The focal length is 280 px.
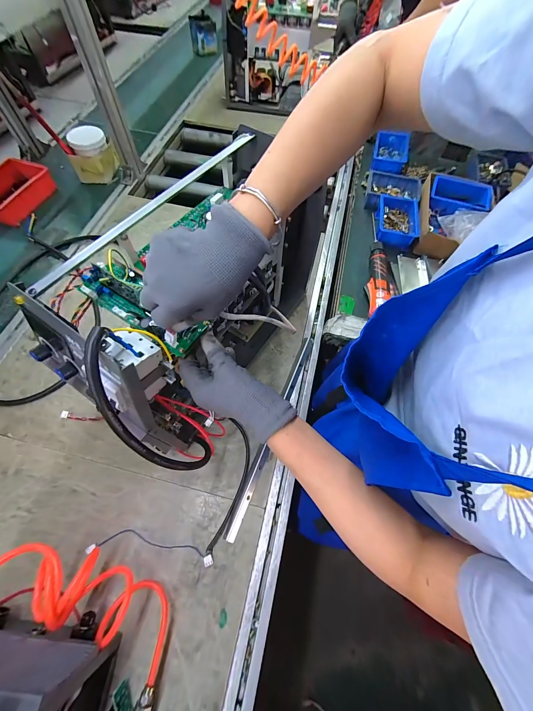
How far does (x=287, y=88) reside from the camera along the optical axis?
3.545 ft

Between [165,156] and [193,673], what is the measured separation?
132.6 cm

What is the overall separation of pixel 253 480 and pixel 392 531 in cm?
28.3

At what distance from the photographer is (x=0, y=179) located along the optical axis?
0.816 metres

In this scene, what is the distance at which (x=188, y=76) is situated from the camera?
1.280 m

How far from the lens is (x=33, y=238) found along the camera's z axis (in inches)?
28.84

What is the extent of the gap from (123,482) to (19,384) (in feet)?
1.013

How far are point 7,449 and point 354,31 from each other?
168.7cm

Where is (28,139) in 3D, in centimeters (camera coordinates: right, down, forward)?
(-74.0, -67.3, 88.1)

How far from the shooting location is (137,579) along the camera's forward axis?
43.5 centimetres

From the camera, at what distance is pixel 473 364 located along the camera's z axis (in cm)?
18.6

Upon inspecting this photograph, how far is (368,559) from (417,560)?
0.159 ft

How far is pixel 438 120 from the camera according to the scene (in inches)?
8.86

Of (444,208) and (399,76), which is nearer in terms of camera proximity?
(399,76)

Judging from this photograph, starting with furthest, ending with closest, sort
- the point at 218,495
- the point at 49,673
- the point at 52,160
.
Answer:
the point at 52,160 > the point at 218,495 > the point at 49,673

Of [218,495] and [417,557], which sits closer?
[417,557]

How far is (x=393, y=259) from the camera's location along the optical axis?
0.707 meters

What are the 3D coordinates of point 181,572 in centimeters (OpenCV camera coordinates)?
(-13.3, 34.0, 44.3)

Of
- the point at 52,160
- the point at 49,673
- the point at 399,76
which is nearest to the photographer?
the point at 399,76

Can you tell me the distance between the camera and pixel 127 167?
0.863 metres

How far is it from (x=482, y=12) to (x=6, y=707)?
0.649 metres

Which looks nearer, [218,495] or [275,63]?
[218,495]

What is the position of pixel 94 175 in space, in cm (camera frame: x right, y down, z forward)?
(-51.6, -54.1, 84.9)
